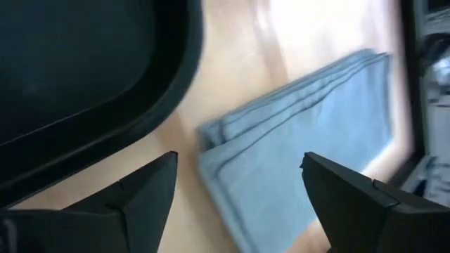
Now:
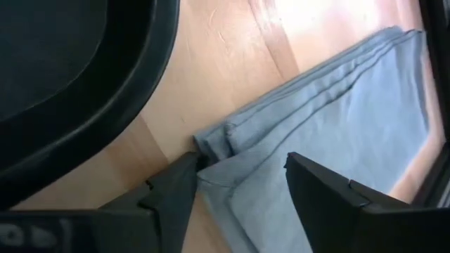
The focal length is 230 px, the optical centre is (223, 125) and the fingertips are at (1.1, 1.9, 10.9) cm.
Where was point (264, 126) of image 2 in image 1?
[250, 125]
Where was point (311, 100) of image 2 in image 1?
[289, 107]
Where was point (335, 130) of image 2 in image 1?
[307, 131]
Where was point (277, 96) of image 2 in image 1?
[263, 103]
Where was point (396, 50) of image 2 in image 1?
[368, 69]
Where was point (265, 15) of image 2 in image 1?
[264, 26]
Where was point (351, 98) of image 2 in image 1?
[322, 107]
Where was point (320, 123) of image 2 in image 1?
[295, 125]
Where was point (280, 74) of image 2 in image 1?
[272, 82]
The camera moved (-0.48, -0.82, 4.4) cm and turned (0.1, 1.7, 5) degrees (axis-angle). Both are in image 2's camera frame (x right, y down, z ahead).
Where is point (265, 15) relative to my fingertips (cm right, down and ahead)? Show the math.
Match in image 1: (264, 26)
Lens distortion: small
Corrected for the turn = (264, 26) rotated by (-0.1, -1.7, -5) degrees = (248, 24)
Parallax in x = 248 - 265 = -17 px
Pixels from centre = 248 - 223 = 25 px
Depth = (focal length · move right - pixels from centre · move ahead) / parallax = (230 · (-0.48) - 25 · 4.4) / (-17) = (-110.4 - 110) / (-17) = -220.4 / (-17) = 13.0 cm
Right of the camera = (x - centre x) · depth / focal length = (265 - 223) · 13.0 / 230 = 2.4 cm
Down from the camera = (y - centre y) · depth / focal length = (15 - 125) · 13.0 / 230 = -6.2 cm
Offset = (right, down, depth) - fingertips = (2.4, -6.2, 13.0) - (1.1, 1.9, 10.9) = (1.3, -8.1, 2.1) cm
Would the fingertips close on that exact spot? no
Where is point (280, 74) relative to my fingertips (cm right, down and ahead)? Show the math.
Match in image 1: (272, 82)
Lens distortion: small
Corrected for the turn = (272, 82) rotated by (-0.1, -1.7, -5) degrees = (261, 79)
Parallax in x = 261 - 280 = -19 px
Pixels from centre = 261 - 223 = 38 px
Depth = (focal length · move right - pixels from centre · move ahead) / parallax = (230 · (-0.48) - 38 · 4.4) / (-19) = (-110.4 - 167.2) / (-19) = -277.6 / (-19) = 14.6 cm
Right of the camera = (x - centre x) · depth / focal length = (280 - 223) · 14.6 / 230 = 3.6 cm
Down from the camera = (y - centre y) · depth / focal length = (74 - 125) · 14.6 / 230 = -3.2 cm
Offset = (right, down, depth) - fingertips = (3.6, -3.2, 14.6) - (1.1, 1.9, 10.9) = (2.5, -5.1, 3.7) cm
Would the fingertips close on that exact spot? no
